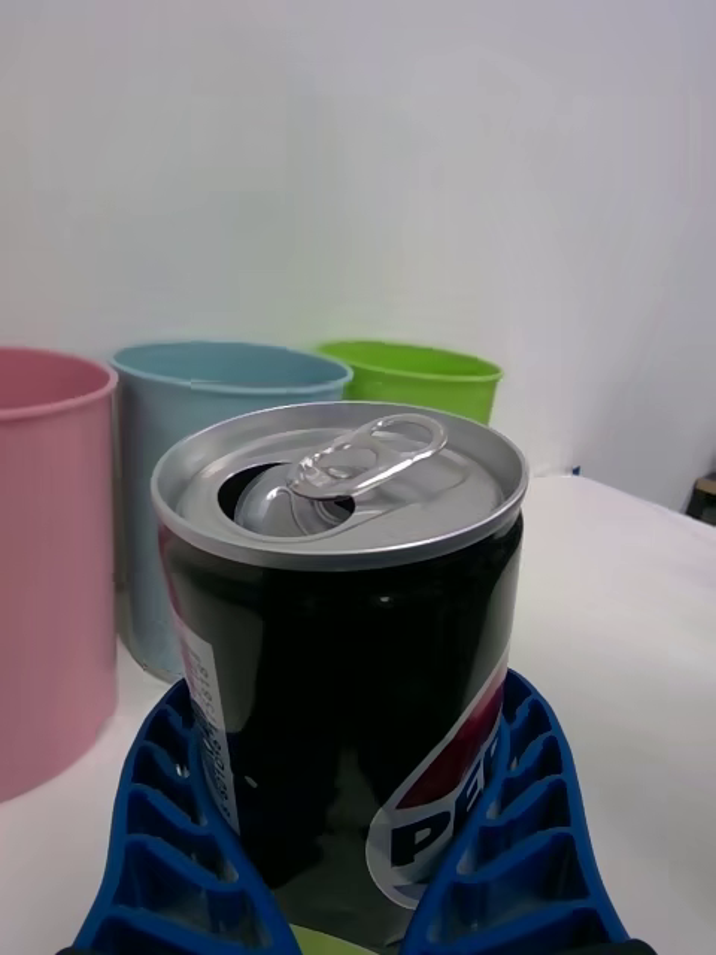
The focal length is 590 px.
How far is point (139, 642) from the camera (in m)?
0.425
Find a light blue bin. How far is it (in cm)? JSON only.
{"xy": [160, 396], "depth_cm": 34.2}
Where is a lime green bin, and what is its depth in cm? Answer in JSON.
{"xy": [469, 385], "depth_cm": 44.8}
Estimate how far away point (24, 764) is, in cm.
32.0
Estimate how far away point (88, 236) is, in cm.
39.9
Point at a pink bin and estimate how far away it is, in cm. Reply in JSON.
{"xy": [55, 429], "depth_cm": 27.1}
